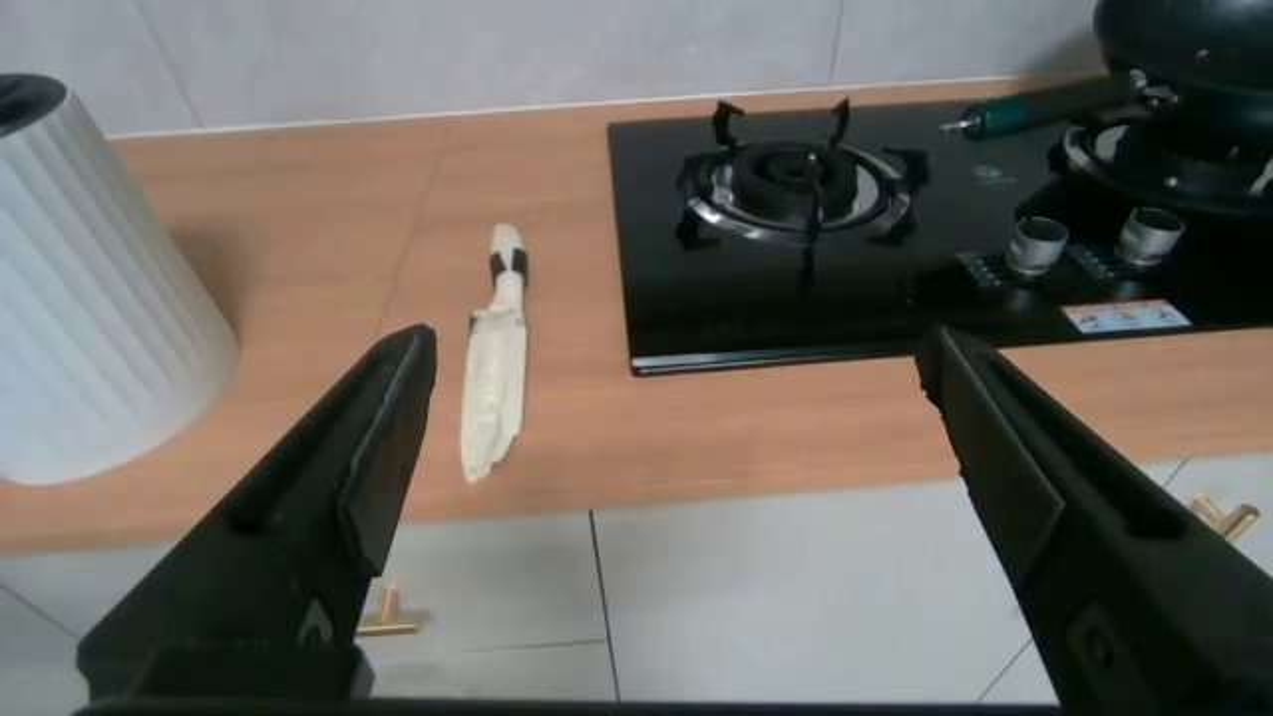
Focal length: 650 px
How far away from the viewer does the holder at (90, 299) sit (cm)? The depth is 36.2 cm.
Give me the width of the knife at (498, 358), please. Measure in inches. Maybe 1.4 in.
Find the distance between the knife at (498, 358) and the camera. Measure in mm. It's about 409 mm away.
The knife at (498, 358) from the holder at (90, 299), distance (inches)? Roughly 8.9 in in a straight line.
